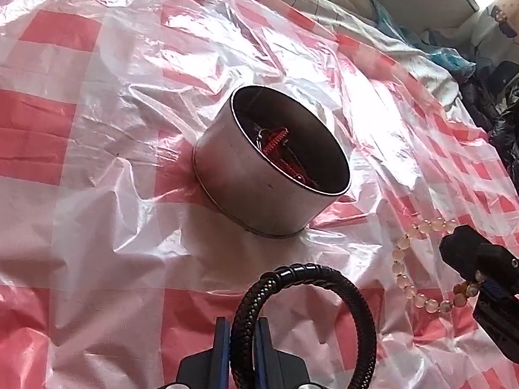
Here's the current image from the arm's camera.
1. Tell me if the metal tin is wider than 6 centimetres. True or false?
true
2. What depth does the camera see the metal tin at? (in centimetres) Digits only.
18.6
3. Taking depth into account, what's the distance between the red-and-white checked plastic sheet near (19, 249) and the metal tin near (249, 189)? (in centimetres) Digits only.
12.5
